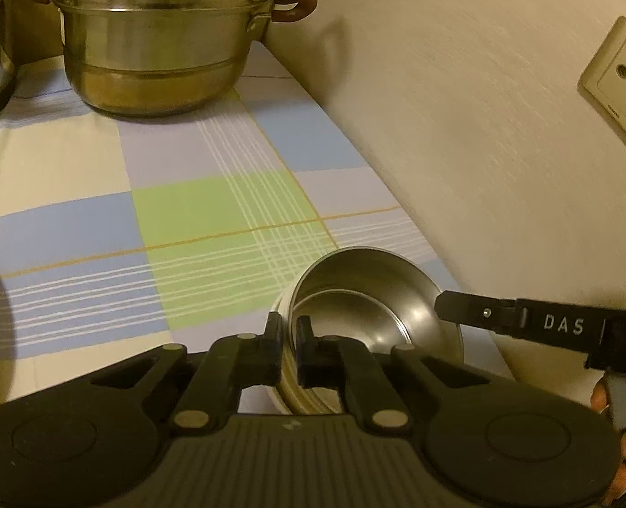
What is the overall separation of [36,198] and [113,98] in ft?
0.47

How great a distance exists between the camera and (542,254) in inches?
10.97

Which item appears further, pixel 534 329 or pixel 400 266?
pixel 400 266

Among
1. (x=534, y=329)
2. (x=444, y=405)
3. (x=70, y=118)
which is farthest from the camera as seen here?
(x=70, y=118)

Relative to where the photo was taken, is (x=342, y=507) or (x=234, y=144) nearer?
(x=342, y=507)

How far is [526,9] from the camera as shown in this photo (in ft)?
0.69

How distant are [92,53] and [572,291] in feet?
1.81

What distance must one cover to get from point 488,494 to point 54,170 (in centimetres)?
39.8

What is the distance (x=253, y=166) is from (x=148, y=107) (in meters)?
0.14

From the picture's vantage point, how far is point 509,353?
0.33 m

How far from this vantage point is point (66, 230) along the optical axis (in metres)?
0.24

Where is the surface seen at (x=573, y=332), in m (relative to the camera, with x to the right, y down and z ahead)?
(0.114, 0.036, 0.113)

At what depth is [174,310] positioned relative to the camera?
0.25m

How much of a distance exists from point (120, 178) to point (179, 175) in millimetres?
63

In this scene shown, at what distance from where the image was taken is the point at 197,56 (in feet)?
1.00

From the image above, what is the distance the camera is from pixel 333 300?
22.3cm

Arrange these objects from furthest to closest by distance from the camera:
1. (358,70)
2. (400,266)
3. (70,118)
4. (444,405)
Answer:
(358,70) → (70,118) → (400,266) → (444,405)

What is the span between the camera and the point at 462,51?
0.29 m

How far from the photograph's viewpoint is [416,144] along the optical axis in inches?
14.89

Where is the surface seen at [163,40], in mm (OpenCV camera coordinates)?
(-149, -217, 269)

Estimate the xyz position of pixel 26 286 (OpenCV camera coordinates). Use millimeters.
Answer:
(-235, 31, 204)

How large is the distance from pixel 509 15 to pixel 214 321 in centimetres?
39.4

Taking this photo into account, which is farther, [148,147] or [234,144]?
[234,144]
